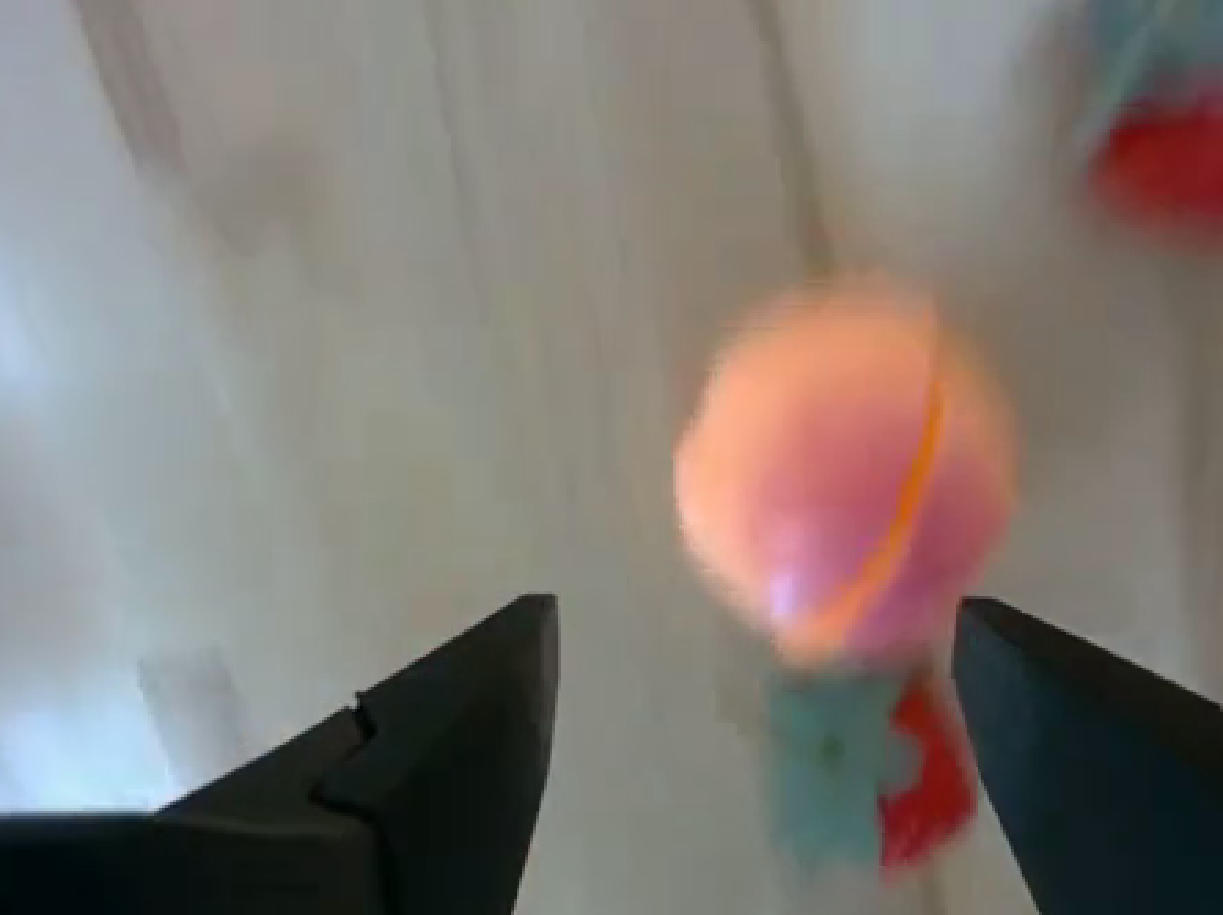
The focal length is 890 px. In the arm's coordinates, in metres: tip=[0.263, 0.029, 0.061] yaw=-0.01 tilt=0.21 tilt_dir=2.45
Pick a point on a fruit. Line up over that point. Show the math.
Fruit: pixel (845, 468)
Spot straight below the gripper: (772, 577)
Gap right in the picture ≈ 0.010 m
Gap up in the picture ≈ 0.017 m
Picture right, in the arm's axes = (cos(yaw), sin(yaw)) = (cos(-0.01), sin(-0.01)) = (1.000, -0.010)
Picture up, in the arm's axes = (-sin(yaw), cos(yaw)) = (0.010, 1.000)
Move = gap right × picture right + gap up × picture up = 0.010 × (1.000, -0.010) + 0.017 × (0.010, 1.000) = (0.010, 0.017) m
Target = tip + move = (0.263, 0.029) + (0.010, 0.017) = (0.273, 0.046) m
Length of the move = √(0.010² + 0.017²) = 0.01972 m
Lined up before the move (within 0.02 m)? 0.01972 < 0.02, so yes
